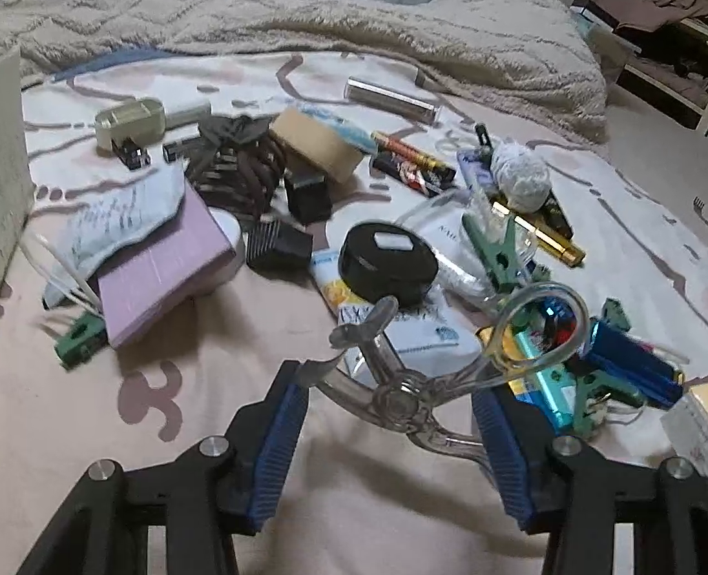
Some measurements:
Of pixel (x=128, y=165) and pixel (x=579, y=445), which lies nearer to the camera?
pixel (x=579, y=445)
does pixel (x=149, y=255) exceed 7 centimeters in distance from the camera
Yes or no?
yes
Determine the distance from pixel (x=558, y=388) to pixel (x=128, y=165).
around 31.5 centimeters
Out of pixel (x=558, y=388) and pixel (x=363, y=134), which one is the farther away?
pixel (x=363, y=134)
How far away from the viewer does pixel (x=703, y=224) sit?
around 39.4 centimeters
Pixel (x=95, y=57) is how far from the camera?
around 39.7 centimeters
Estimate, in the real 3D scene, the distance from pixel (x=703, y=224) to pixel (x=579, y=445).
around 56.2 centimeters
